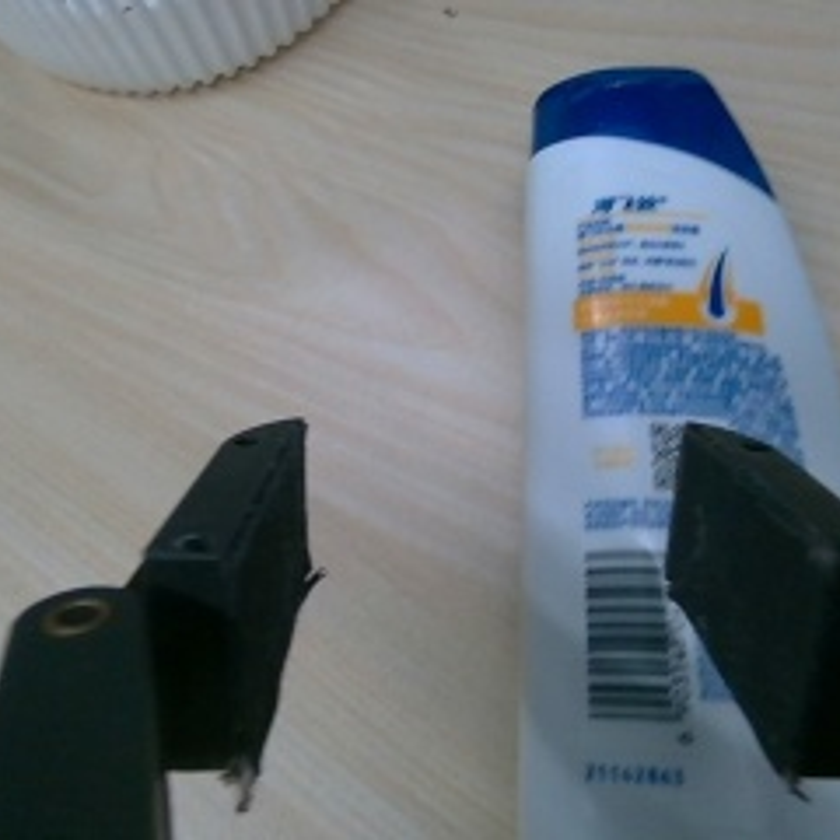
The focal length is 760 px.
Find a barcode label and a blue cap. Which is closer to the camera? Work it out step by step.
Barcode label: pixel (635, 628), depth ≈ 12.0 cm
Blue cap: pixel (642, 103), depth ≈ 16.3 cm
Depths: 12.0 < 16.3
Closer to the camera: barcode label
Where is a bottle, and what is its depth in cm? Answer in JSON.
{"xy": [677, 327], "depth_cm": 13.8}
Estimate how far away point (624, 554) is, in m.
0.124
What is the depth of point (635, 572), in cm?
12.3
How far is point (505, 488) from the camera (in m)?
0.168
